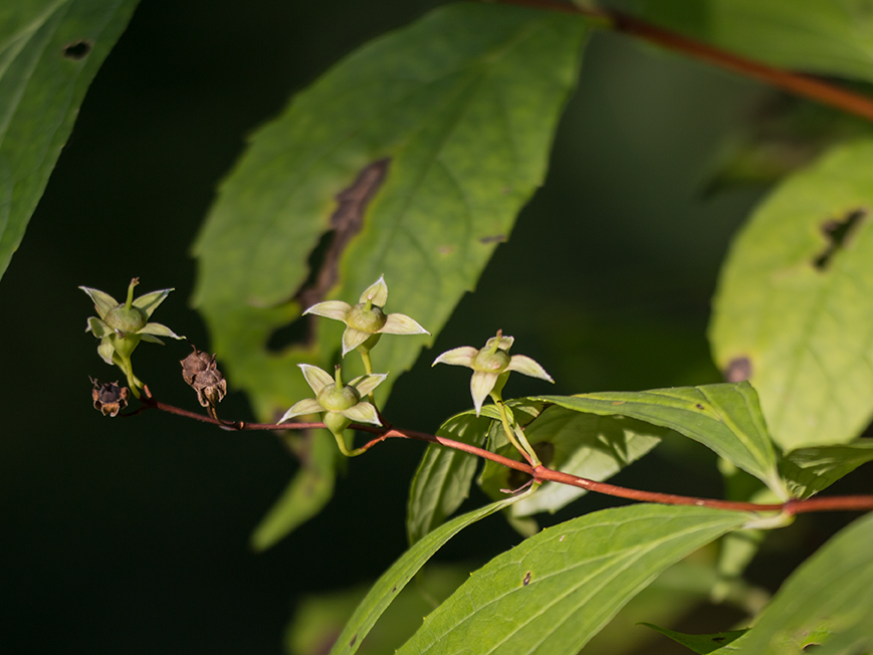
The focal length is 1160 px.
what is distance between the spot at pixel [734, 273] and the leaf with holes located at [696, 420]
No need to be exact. Looks like 74 mm.
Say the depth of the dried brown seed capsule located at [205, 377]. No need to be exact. Depth: 144 mm.
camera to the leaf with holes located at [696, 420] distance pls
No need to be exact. Close to 135 mm.
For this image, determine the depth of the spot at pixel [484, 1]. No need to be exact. Around 206 mm.
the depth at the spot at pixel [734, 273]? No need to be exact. It's roughly 201 mm from the lens.
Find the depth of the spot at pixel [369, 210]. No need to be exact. Around 183 mm.
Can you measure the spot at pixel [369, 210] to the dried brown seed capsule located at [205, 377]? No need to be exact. approx 51 mm
